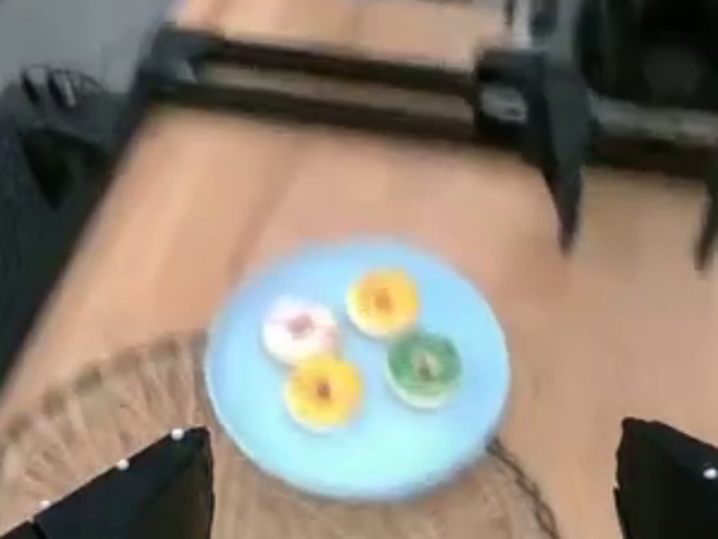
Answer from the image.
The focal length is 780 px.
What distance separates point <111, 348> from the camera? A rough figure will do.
0.50 meters
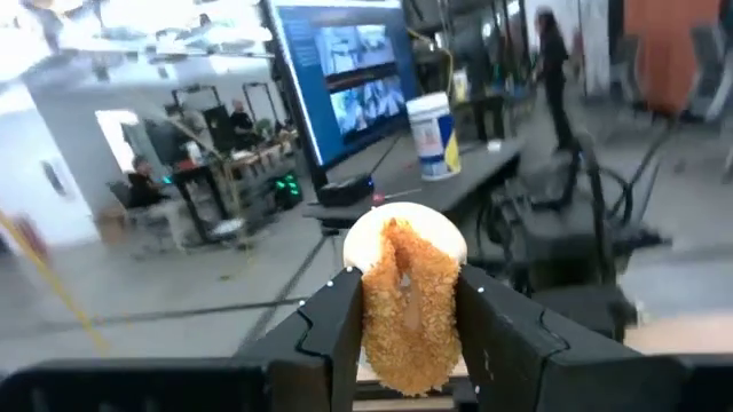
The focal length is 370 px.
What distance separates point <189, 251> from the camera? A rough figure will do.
4.01 meters
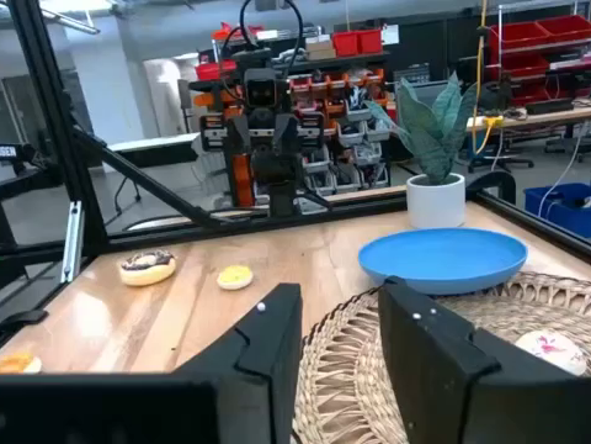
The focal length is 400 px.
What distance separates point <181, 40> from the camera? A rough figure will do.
4.70 meters
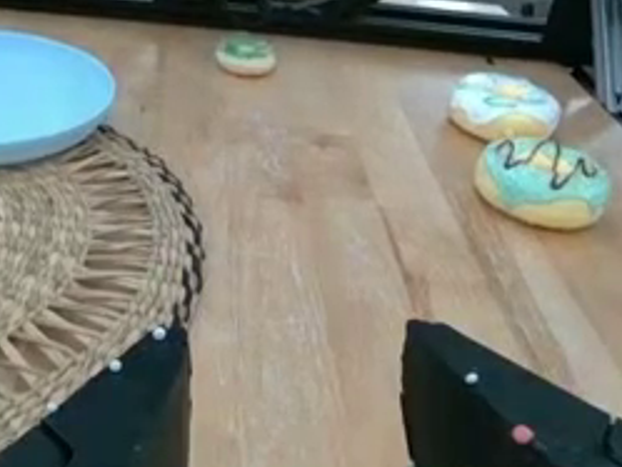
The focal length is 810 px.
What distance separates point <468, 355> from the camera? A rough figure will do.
0.10 meters
